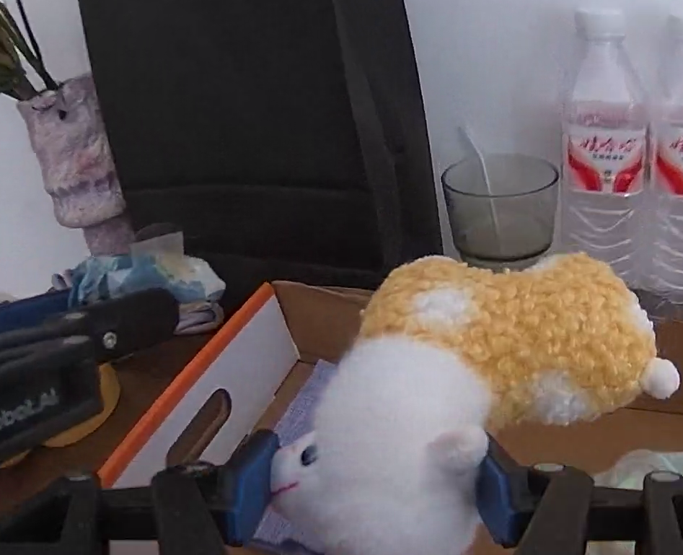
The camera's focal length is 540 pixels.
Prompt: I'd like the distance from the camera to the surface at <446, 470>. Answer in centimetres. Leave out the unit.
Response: 10.9

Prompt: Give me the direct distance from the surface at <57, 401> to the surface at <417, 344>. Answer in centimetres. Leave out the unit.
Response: 9.0

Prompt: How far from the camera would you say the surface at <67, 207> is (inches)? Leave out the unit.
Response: 19.5

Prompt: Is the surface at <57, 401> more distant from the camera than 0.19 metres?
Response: No.

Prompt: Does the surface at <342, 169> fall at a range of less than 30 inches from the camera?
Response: Yes.

